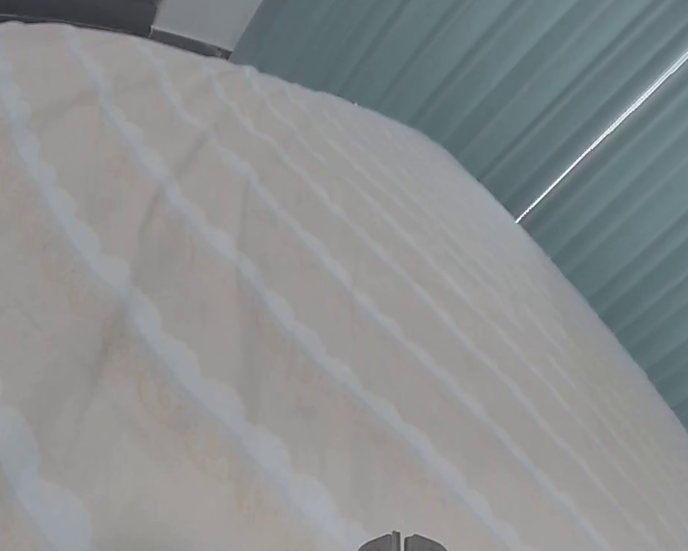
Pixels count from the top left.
Estimate depth: the spot at pixel x=398, y=474. Report lengths in millimetres.
182 millimetres.
What's the depth of the spot at pixel x=176, y=430 in this frame, in millimetres?
140 millimetres.
The spot at pixel x=320, y=381 — depth, in millimetres?
202 millimetres.
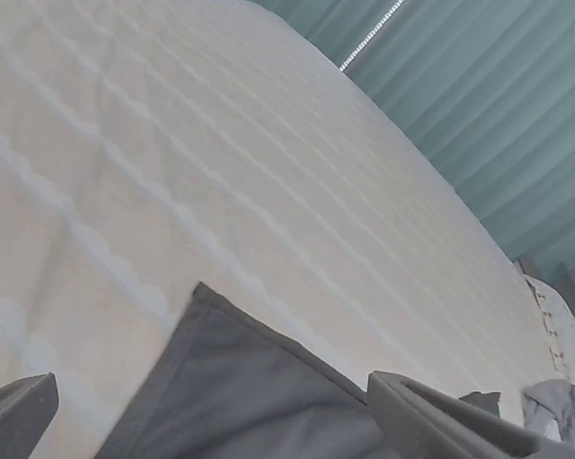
Estimate depth: the spot at pixel x=226, y=176. Report lengths in millimetres.
336 millimetres.
What's the depth of the spot at pixel x=391, y=326 in this frame, in millimetres?
395 millimetres.
The spot at pixel x=66, y=81 — depth, in millimetres?
257 millimetres.
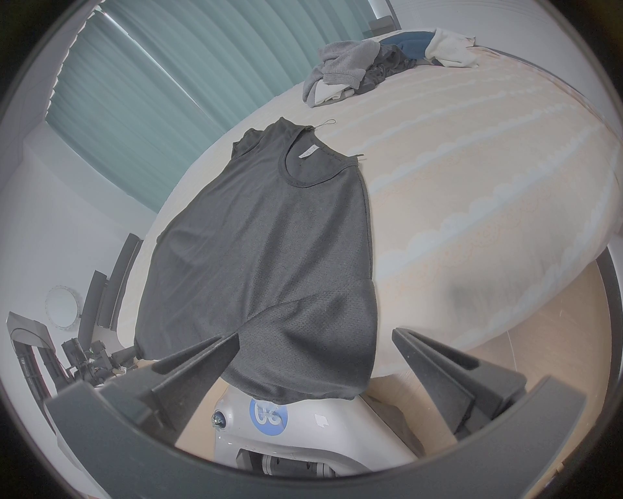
Estimate depth: the spot at pixel x=248, y=384. Report lengths in millimetres.
126 millimetres.
What's the depth of the spot at pixel x=202, y=127 in this frame, in millimetres?
1233 millimetres.
The spot at pixel x=409, y=356 — depth, in millimetres?
67 millimetres.
